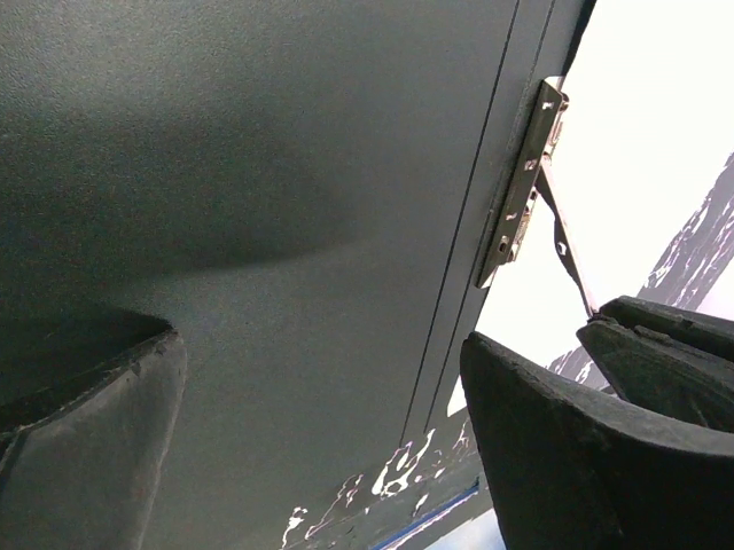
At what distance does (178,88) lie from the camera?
110 mm

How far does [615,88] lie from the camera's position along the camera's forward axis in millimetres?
230

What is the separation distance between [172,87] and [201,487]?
15.3 cm

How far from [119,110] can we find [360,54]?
0.066 metres

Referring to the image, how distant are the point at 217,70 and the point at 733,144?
16.33 inches

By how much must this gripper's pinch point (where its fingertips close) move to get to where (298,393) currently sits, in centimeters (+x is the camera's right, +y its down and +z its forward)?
(-1.3, 2.9, 5.1)

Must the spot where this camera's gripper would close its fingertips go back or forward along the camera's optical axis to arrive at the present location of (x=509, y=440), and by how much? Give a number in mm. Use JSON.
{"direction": "back", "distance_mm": 37}

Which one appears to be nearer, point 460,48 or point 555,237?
point 460,48

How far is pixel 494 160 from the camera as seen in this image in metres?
0.201

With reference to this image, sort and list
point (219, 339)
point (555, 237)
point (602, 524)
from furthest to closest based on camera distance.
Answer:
point (555, 237) > point (219, 339) > point (602, 524)

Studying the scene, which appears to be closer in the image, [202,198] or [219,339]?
[202,198]

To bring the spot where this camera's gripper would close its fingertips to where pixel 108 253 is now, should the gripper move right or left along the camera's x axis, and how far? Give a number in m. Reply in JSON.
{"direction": "left", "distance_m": 0.050}

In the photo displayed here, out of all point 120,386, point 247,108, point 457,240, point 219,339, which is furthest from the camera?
point 457,240

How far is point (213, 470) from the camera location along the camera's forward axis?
0.190m

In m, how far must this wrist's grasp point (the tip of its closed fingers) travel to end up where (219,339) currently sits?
0.034

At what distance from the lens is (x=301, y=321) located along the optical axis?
0.177m

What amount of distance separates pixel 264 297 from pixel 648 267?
35.9 cm

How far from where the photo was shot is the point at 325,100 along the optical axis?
0.448ft

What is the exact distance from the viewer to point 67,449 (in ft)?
0.264

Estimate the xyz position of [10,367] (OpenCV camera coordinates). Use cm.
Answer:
(-9.0, 2.3, 11.7)

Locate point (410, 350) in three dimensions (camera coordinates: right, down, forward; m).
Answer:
(0.020, 0.036, 0.237)

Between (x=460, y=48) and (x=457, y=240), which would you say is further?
(x=457, y=240)

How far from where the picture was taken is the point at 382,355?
22.4cm

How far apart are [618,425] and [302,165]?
102mm

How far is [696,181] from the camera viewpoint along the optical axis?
1.237 feet

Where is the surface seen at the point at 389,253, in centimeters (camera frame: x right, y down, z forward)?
(0.8, -0.8, 18.9)

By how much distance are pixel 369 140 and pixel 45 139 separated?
89 mm
